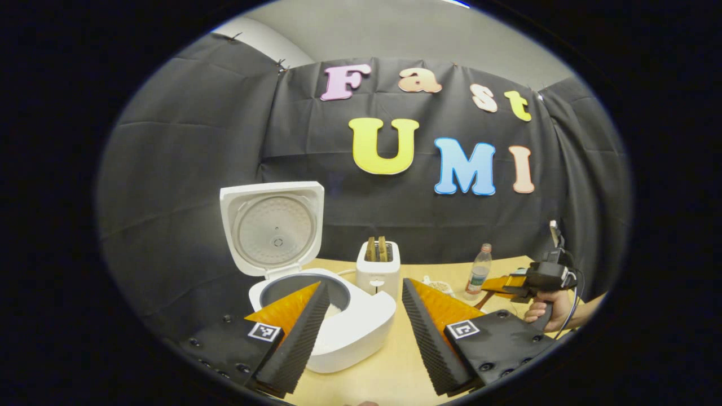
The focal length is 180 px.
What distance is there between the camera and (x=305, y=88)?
87.4 cm

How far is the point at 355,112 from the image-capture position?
0.865 m

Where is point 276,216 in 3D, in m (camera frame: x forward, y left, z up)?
(0.396, 0.207, -0.031)

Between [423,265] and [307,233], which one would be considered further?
[423,265]

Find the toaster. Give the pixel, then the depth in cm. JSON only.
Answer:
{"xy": [378, 273], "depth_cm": 50.0}

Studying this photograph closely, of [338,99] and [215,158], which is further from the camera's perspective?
[338,99]

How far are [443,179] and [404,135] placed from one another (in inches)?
12.69

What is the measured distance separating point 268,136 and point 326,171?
476mm

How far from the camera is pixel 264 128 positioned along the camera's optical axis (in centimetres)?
90.1

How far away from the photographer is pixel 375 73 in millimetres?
813

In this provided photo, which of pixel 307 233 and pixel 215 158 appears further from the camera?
pixel 215 158

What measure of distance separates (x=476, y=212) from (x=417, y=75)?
0.972 metres

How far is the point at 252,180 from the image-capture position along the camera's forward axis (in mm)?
876

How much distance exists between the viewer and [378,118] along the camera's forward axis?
84.6 cm

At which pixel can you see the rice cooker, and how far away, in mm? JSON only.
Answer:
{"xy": [338, 327], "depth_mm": 245}

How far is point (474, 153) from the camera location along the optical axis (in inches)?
30.20

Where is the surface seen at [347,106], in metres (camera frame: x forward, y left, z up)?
(0.866, 0.086, 0.626)

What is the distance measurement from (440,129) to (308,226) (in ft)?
2.729

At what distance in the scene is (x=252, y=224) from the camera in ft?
1.167
